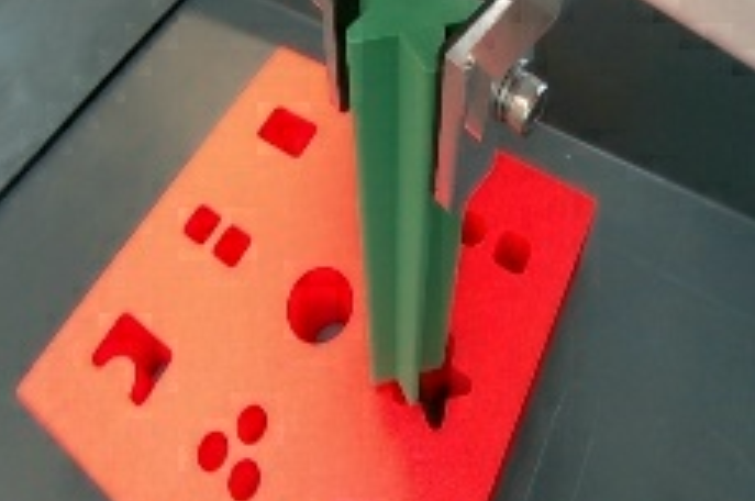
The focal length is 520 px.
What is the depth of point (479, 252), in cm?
28.0
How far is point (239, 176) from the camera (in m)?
0.32
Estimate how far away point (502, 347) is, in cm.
25.5
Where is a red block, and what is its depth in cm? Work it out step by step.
Pixel: (215, 383)
Edge pixels: (106, 271), (498, 461)
Size in pixels = √((498 − 106)² + (461 − 271)²) = 436 px
Physical size ≈ 23.0 cm
Depth = focal length × physical size ÷ size in pixels = 520 × 23.0 ÷ 436 = 27.4 cm
